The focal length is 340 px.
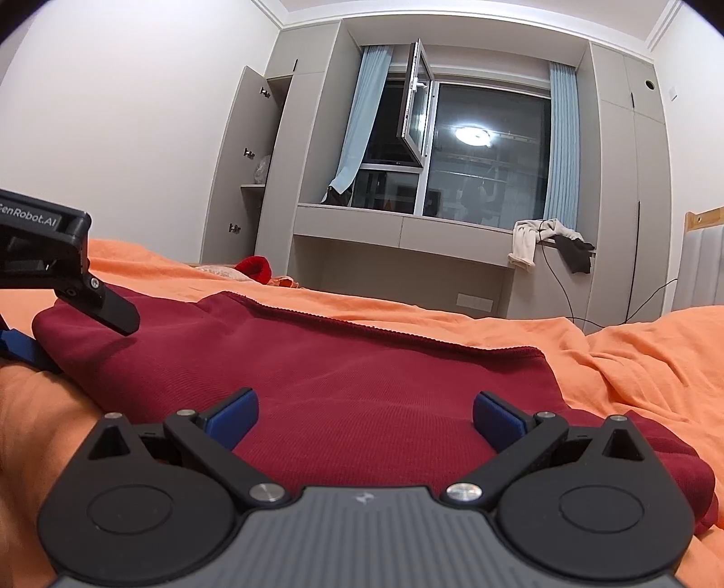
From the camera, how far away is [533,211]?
96.64 inches

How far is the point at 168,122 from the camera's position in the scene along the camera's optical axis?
58.99 inches

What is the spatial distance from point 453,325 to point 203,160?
2035mm

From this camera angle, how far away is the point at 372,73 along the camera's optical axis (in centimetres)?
226.8

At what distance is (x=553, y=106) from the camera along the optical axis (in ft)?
6.278

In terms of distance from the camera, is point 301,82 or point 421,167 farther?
point 421,167

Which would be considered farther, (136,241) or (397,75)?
(397,75)

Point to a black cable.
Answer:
(561, 281)

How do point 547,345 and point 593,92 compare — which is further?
point 593,92

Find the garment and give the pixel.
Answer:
(340, 380)

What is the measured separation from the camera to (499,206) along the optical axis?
253.2cm

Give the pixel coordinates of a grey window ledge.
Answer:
(407, 225)

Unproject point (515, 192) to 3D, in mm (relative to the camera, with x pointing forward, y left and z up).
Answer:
(2489, -1245, 1026)

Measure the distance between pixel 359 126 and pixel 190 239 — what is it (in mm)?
1495

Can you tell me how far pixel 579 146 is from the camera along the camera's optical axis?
1880mm

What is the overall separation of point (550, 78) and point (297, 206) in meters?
2.275

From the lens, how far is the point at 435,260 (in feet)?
7.797

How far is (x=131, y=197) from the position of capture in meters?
1.456

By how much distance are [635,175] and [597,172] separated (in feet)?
0.882

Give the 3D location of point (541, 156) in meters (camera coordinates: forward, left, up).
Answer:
(2.386, -1.513, 1.376)
